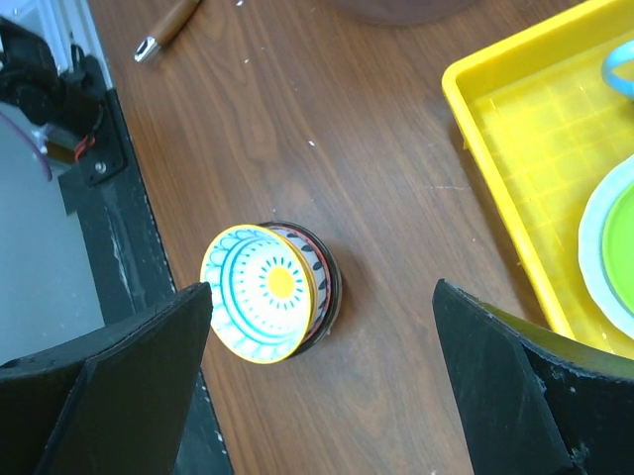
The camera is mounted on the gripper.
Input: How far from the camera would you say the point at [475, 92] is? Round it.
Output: ~0.38m
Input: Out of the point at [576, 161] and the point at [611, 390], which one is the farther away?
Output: the point at [576, 161]
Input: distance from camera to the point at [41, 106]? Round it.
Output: ~0.46m
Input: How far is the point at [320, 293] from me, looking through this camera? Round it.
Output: ~0.33m
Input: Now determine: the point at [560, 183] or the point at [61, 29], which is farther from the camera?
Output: the point at [61, 29]
